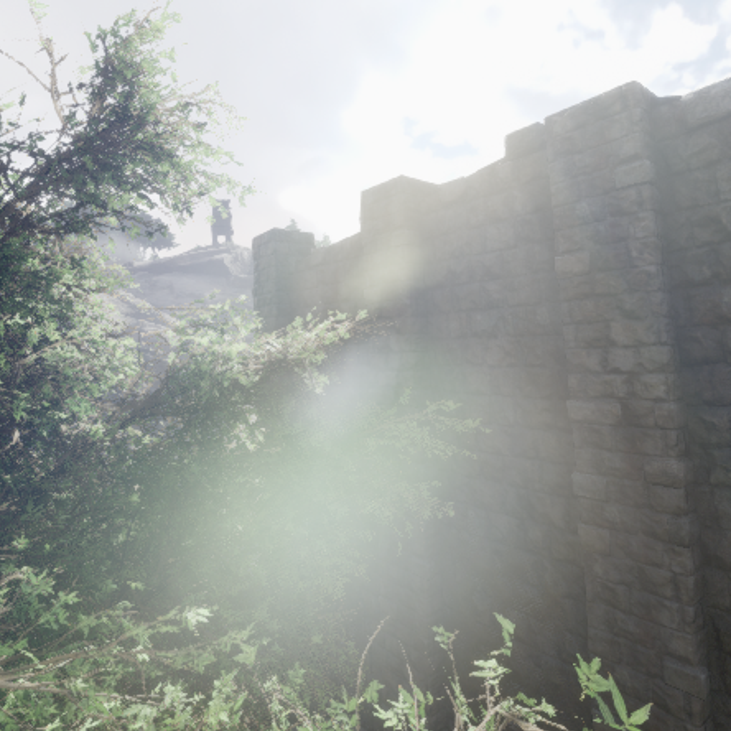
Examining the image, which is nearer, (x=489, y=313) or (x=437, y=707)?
(x=489, y=313)

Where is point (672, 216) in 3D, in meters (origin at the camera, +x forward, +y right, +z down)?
(6.48, 3.86, -1.89)

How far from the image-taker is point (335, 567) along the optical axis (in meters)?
12.5

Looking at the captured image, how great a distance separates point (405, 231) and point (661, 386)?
16.7 ft

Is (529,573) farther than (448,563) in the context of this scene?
No

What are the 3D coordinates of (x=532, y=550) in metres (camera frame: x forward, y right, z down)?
(8.32, 2.57, 2.79)

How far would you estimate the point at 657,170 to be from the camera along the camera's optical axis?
21.5 feet

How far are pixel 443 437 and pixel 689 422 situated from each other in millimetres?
4082

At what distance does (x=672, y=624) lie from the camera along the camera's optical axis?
21.1 feet

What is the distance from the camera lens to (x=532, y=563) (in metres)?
8.33

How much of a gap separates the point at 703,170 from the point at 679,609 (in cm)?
520

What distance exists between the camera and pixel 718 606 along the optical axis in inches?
252

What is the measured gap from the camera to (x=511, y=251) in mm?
8326

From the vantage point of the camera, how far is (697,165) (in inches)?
245

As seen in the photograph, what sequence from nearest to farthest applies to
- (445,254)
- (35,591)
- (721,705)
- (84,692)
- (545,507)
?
(84,692) < (35,591) < (721,705) < (545,507) < (445,254)

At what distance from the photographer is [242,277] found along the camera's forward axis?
75824mm

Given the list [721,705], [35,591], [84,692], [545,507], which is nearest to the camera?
[84,692]

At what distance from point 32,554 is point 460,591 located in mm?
7459

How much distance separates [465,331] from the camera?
914 cm

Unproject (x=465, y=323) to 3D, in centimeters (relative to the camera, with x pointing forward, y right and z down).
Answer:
(914, 174, -77)

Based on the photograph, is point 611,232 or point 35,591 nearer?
point 35,591

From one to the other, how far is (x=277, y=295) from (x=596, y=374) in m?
8.71

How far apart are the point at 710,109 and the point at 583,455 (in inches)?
179
